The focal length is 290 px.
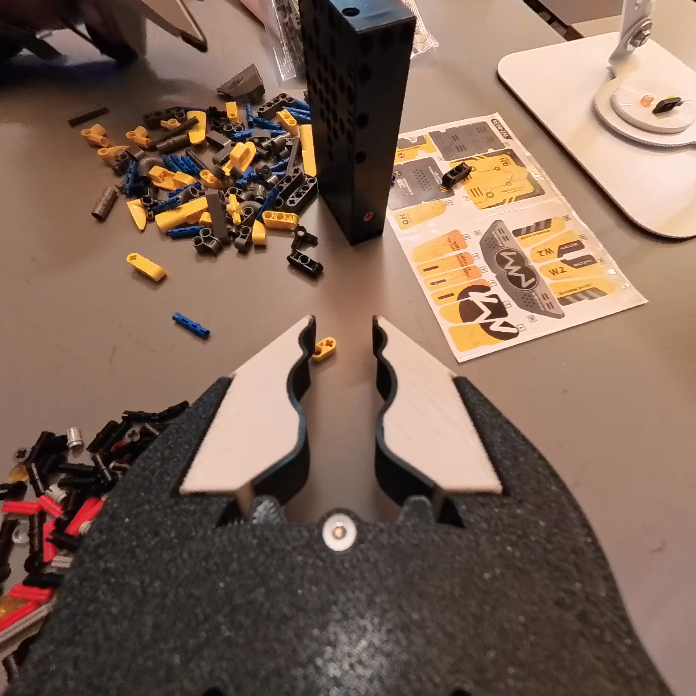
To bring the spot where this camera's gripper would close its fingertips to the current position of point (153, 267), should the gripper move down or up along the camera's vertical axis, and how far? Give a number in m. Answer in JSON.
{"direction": "up", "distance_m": 0.034}

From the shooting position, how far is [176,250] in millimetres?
192

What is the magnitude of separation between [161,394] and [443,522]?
0.153 metres

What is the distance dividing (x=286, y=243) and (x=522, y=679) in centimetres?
20.4

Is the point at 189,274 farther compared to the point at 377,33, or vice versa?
the point at 189,274

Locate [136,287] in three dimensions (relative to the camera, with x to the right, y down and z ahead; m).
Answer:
(-0.131, -0.038, 0.181)

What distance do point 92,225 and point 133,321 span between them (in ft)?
0.283

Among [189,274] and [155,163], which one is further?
[155,163]

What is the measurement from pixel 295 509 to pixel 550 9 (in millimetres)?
531

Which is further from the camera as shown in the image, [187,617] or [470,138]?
[470,138]

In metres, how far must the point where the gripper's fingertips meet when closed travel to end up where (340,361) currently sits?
0.026

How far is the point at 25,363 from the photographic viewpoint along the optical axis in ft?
0.533

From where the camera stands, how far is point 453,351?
16.9cm

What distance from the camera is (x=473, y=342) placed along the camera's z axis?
0.171 metres

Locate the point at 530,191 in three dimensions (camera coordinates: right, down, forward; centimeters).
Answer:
(13.5, -11.6, 21.5)

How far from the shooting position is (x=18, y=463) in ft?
0.463

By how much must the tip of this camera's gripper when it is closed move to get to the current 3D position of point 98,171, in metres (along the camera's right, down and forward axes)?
(-0.185, -0.117, 0.065)

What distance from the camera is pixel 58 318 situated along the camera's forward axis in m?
0.173

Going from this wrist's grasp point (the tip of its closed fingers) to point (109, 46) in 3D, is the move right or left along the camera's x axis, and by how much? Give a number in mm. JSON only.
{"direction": "left", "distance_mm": 202}

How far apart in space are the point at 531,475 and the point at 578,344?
0.144m

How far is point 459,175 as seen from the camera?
0.211m

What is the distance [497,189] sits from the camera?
215 millimetres

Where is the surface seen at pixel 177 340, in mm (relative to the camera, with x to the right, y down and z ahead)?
(-99, -5, 169)

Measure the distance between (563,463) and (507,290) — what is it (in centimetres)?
10.1

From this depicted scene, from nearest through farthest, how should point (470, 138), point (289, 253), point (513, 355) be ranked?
point (513, 355)
point (289, 253)
point (470, 138)

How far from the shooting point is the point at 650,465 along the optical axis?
0.480 feet

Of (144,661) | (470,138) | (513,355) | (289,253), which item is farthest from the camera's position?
(470,138)
